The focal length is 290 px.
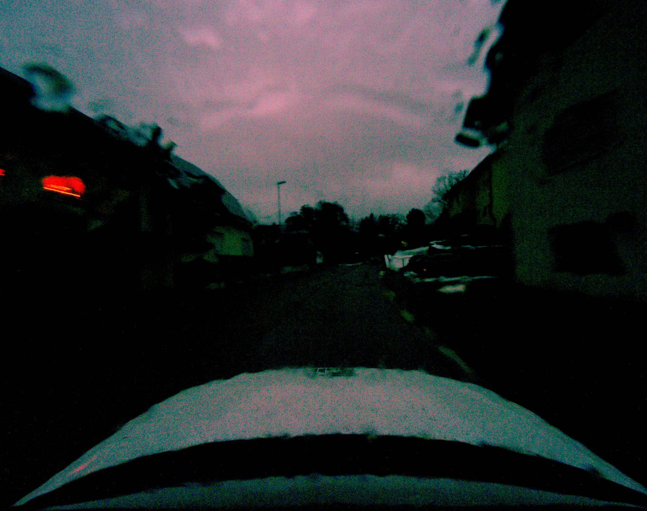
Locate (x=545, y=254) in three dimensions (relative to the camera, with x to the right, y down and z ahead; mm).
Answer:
(6066, -16, 7866)

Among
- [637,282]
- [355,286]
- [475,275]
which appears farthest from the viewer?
[475,275]

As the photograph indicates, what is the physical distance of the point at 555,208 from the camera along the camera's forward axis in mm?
7427

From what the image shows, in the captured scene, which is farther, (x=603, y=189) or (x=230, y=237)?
(x=230, y=237)

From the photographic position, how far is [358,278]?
63.9 ft

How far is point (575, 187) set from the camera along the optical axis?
6.81 m

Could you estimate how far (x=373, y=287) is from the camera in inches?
559

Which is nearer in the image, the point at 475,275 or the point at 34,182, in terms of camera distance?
the point at 34,182

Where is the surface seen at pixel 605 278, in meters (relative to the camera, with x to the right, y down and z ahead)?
(6.06, 0.48, 6.17)

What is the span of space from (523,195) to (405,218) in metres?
44.8

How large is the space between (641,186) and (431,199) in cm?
466

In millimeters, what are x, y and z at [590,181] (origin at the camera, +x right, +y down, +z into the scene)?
(5965, -1621, 6425)

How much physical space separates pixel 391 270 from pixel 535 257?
16.8 m

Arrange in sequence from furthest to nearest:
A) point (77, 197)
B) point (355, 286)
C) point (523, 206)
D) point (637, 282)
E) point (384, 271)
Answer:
point (384, 271) → point (355, 286) → point (77, 197) → point (523, 206) → point (637, 282)

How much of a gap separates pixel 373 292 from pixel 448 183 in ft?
17.3

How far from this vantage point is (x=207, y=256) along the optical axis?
16364mm

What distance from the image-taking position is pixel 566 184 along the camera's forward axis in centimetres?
707

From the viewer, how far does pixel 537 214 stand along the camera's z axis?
26.5 ft

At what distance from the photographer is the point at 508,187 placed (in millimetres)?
9257

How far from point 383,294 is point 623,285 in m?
6.70

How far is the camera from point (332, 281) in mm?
17618

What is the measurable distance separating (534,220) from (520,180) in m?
1.35
